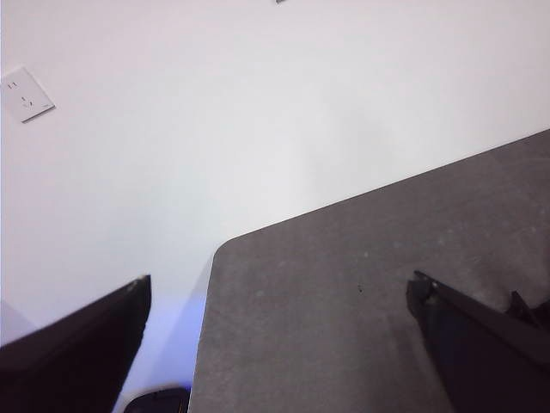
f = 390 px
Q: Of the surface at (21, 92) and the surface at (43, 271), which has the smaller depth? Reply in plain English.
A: Going with the surface at (21, 92).
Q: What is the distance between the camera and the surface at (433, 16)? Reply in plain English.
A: I'd say 72.5cm.
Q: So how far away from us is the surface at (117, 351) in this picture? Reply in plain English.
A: Maybe 8.3cm.
